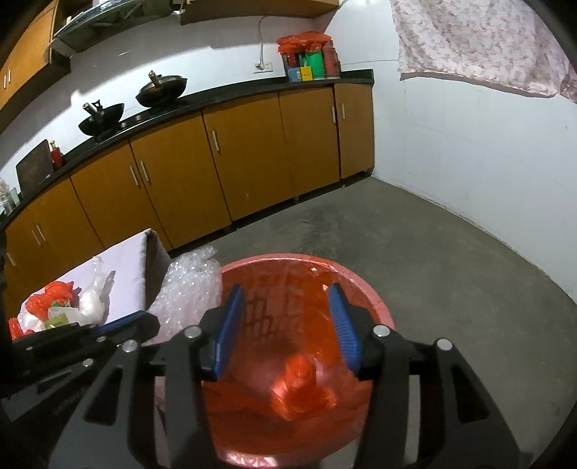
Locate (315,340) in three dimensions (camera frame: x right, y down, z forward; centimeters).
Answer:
(5.0, 18.4, 36.0)

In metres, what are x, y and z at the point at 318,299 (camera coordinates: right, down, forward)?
(0.046, 0.092, 0.313)

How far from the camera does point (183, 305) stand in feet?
0.560

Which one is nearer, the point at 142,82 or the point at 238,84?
the point at 142,82

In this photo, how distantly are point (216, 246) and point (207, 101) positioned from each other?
2.512 feet

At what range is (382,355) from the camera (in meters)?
0.064

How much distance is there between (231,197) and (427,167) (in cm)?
121.5

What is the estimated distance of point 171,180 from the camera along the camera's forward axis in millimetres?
959

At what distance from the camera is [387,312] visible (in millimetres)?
216

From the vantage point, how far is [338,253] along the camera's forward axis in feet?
3.337

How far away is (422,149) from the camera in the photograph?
1127 mm

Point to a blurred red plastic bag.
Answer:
(301, 386)

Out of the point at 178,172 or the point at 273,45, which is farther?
the point at 273,45

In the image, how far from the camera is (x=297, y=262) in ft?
1.013

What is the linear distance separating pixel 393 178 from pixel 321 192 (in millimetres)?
555

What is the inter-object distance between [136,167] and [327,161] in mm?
1115

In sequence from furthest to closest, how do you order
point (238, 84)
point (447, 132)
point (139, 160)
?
point (238, 84), point (447, 132), point (139, 160)

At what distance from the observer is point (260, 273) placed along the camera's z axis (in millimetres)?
325
